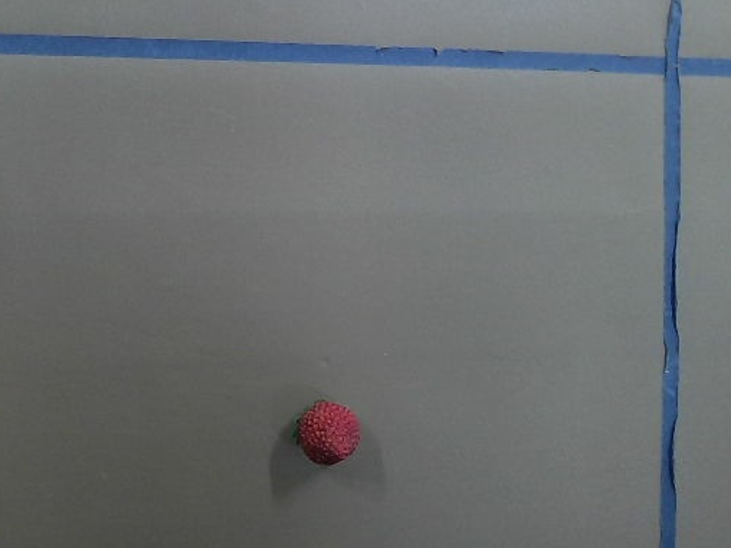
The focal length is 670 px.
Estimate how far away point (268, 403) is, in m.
0.343
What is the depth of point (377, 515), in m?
0.352
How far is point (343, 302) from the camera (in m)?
0.347
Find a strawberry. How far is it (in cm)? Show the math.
Pixel: (327, 433)
Edge pixels: (306, 453), (350, 410)
Span in pixels = √((350 - 306)² + (453 - 410)²) = 62 px
Real span ≈ 3.0 cm
Depth = focal length · real span / span in pixels = 670 · 3.0 / 62 = 32.4 cm
